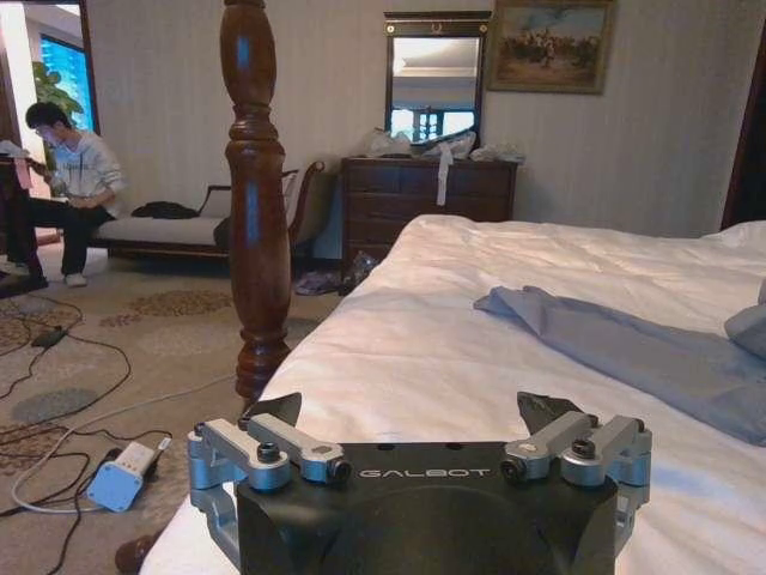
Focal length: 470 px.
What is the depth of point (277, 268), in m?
0.761
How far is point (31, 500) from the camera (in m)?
1.140
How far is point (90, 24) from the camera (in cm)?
366.3
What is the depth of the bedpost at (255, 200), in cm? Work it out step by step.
Actual size ≈ 7.4 cm
Edge pixels: (232, 201), (281, 199)
Apparent size = sqrt((281 - 232)^2 + (201 - 199)^2) = 49 px
Depth = focal length * actual size / apparent size = 470 * 7.4 / 49 = 71.0 cm
